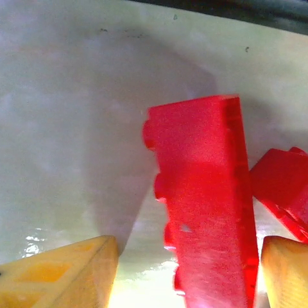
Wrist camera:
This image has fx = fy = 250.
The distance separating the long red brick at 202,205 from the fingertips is 28 mm.
